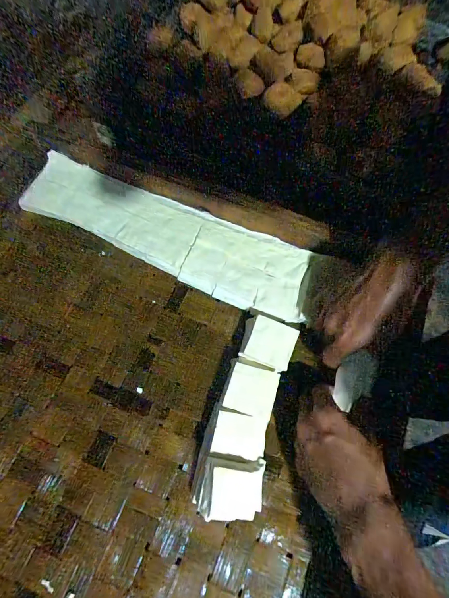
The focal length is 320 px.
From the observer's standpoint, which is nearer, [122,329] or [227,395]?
[227,395]

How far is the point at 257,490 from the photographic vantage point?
0.306 m

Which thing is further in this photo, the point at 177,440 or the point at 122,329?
the point at 122,329

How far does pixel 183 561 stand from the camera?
0.323 m

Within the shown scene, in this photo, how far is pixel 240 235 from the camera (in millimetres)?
440

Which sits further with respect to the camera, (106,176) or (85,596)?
(106,176)

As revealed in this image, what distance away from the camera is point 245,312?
41.2 centimetres

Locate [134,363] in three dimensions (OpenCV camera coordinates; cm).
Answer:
(-11.1, 7.9, 39.1)

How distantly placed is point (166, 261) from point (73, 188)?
0.197 meters

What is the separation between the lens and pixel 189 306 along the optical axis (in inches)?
16.55

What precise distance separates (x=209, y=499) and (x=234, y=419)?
76mm

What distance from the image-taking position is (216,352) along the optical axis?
0.397m

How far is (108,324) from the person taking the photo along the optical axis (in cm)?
41.0

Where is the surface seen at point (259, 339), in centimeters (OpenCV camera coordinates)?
(4.1, 4.8, 37.3)

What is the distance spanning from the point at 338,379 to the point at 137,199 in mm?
366

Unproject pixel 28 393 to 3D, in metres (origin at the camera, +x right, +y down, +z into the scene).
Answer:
(-0.234, 0.113, 0.377)

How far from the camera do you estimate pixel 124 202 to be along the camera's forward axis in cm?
46.1

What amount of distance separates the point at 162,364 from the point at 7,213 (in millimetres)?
321

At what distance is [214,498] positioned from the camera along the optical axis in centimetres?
29.6

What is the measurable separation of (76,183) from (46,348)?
251 mm

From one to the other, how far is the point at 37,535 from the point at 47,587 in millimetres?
46
